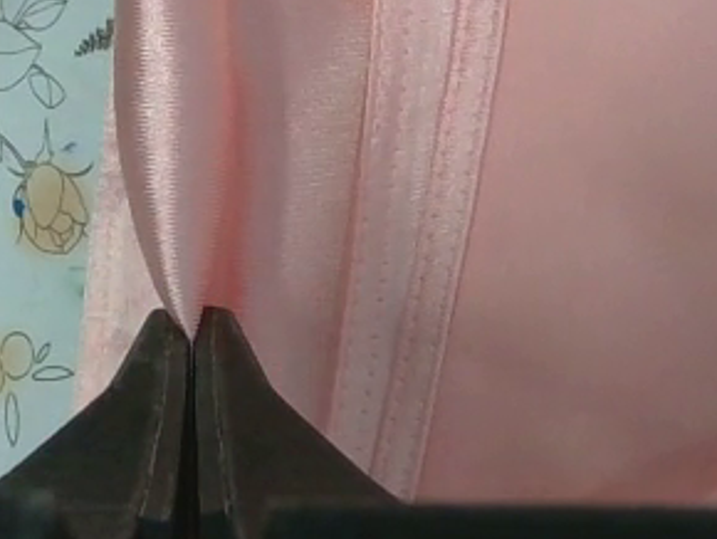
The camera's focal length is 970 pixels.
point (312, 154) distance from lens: 16.1cm
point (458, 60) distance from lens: 16.1cm
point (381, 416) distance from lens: 16.8cm
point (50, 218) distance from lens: 19.5cm
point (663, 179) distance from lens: 15.7cm
